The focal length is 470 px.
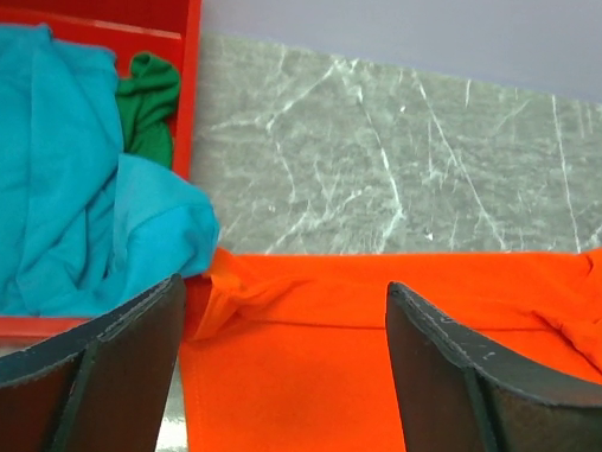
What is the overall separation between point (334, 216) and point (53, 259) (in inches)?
10.57

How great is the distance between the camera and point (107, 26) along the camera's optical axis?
1.845 ft

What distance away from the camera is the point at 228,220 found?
46.3 centimetres

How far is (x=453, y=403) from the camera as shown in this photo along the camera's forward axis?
0.271 feet

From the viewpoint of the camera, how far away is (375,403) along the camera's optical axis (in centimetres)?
39.4

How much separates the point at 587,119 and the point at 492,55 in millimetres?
193

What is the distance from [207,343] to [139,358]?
290 mm

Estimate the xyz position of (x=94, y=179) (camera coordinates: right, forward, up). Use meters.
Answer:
(-0.179, 0.401, 0.040)

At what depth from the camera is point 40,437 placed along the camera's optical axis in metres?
0.07

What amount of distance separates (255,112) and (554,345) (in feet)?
1.36

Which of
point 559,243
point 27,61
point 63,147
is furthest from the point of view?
point 559,243

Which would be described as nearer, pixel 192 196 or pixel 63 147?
pixel 192 196

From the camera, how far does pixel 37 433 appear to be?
6.8 centimetres

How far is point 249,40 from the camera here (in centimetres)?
62.1

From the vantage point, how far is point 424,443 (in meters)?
0.10

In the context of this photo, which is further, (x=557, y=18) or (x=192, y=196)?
(x=557, y=18)

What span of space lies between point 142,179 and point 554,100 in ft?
2.12

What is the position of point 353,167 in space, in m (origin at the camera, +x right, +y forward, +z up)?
(0.061, 0.541, 0.067)

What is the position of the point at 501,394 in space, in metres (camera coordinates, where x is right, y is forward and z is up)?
(0.028, 0.064, -0.023)

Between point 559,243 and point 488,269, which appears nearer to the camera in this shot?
point 488,269

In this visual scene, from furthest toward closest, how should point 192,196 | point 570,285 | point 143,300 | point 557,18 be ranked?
point 557,18 → point 570,285 → point 192,196 → point 143,300

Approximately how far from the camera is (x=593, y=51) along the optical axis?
0.67 meters

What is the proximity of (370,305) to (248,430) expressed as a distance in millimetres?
158
